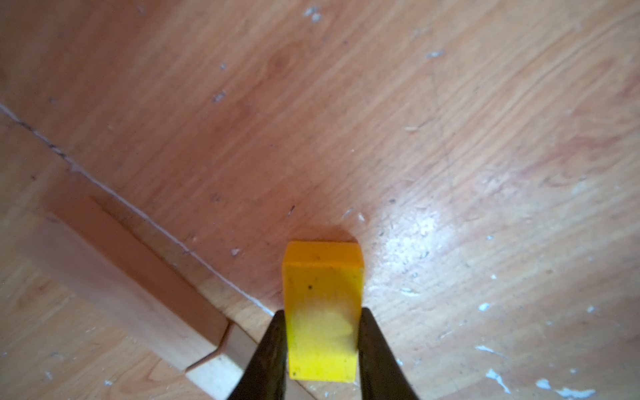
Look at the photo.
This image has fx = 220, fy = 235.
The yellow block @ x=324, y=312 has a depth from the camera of 84 mm.
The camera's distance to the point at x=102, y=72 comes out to 71 mm.
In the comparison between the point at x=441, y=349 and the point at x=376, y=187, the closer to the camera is the point at x=376, y=187.
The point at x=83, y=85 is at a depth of 72 mm.
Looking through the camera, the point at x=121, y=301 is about 87 mm away.
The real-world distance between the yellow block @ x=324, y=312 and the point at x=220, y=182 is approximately 60 mm.
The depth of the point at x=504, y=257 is 91 mm.
